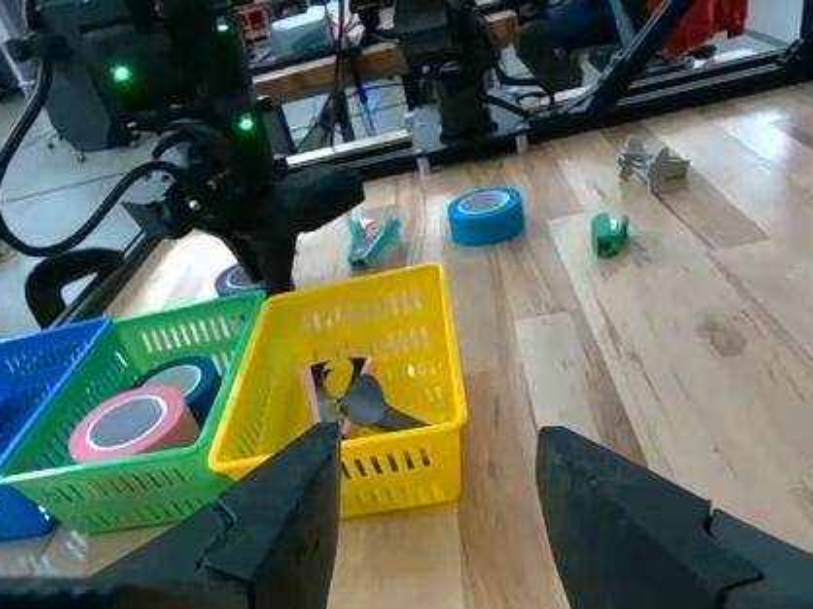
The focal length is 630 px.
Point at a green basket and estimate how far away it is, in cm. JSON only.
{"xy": [197, 333], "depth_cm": 42.1}
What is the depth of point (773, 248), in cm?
41.1
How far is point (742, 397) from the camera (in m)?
0.308
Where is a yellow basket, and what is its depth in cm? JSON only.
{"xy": [421, 341], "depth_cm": 38.9}
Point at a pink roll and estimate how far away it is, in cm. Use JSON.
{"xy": [133, 423], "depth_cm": 32.9}
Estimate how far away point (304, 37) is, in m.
1.840
